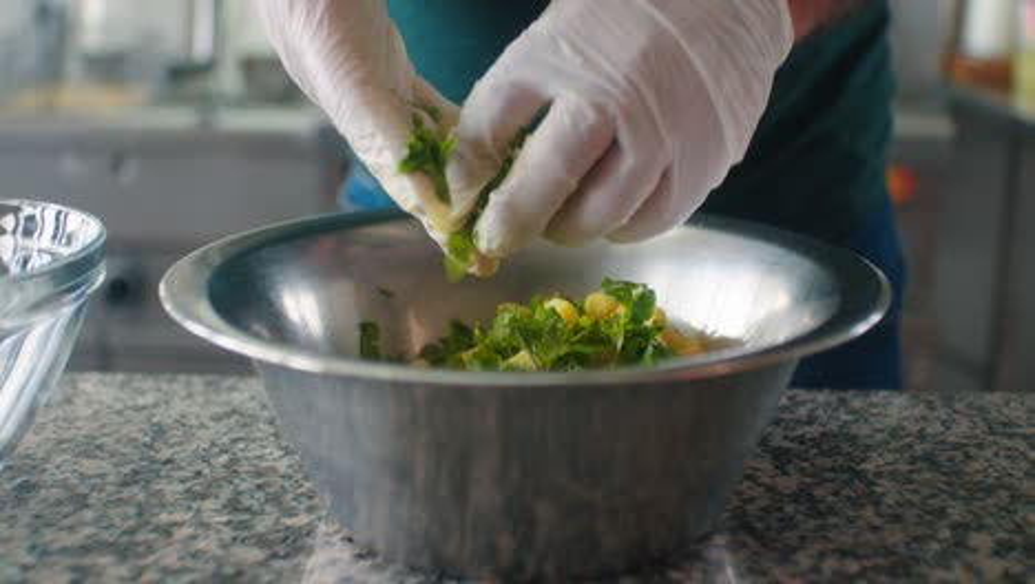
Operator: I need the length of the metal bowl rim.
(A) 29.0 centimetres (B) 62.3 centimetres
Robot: (A)
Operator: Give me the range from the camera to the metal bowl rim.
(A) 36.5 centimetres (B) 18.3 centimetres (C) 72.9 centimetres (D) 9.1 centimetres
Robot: (C)
